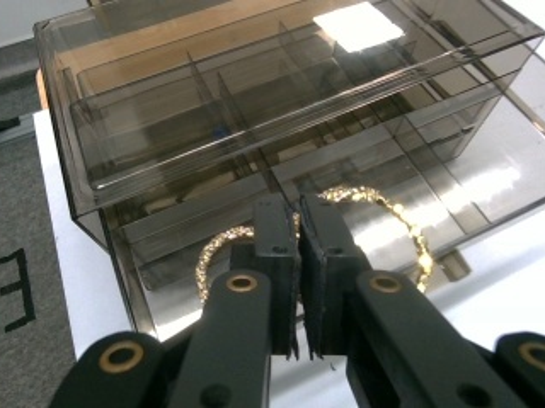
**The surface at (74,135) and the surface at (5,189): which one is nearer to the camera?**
The surface at (74,135) is closer.

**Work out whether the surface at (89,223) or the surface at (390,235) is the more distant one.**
That's the surface at (390,235).

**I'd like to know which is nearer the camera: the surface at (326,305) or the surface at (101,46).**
Pretty sure it's the surface at (326,305).

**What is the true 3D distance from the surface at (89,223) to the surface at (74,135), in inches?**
Just about 1.7 inches.

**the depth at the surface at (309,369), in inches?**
Maybe 8.2 inches.

